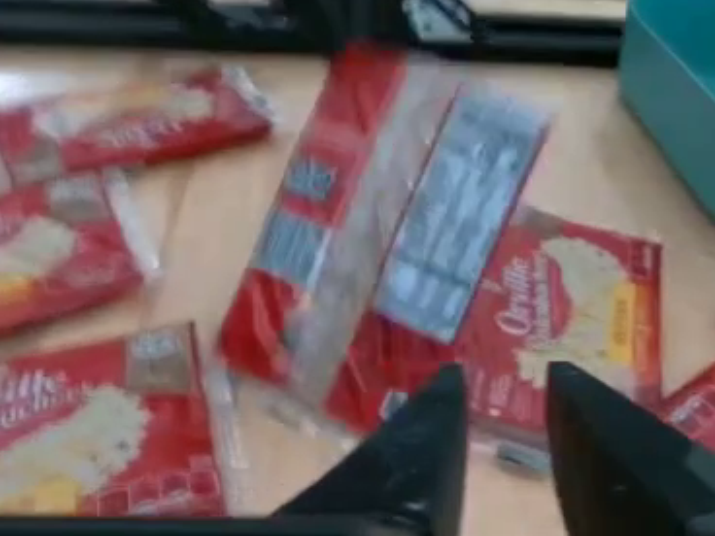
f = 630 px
Which is closest to the camera between the point at (175, 30) and the point at (131, 350)? The point at (131, 350).
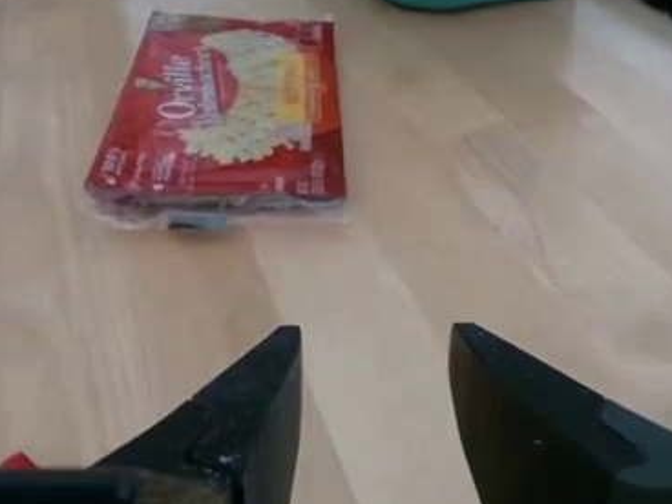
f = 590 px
Which is closest to the camera between the point at (406, 269) and the point at (94, 117)? The point at (406, 269).
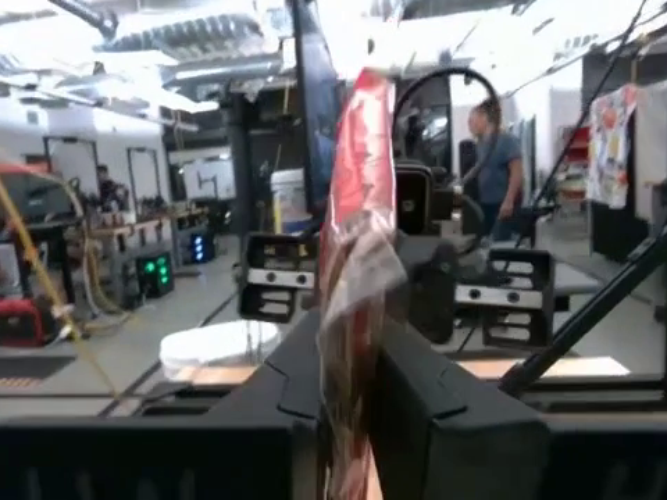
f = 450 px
Which is closest to the camera between the point at (520, 70) and the point at (610, 157)? The point at (610, 157).
